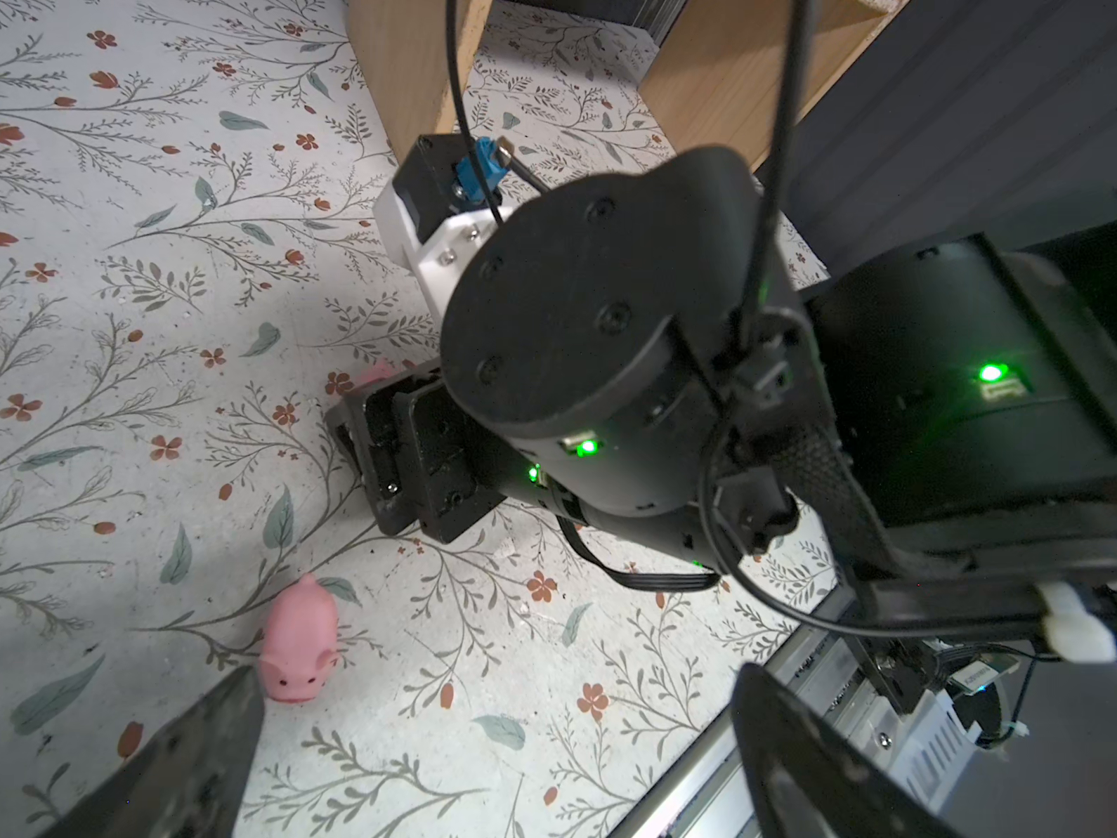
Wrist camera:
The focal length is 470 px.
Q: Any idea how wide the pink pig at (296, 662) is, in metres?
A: 0.030 metres.
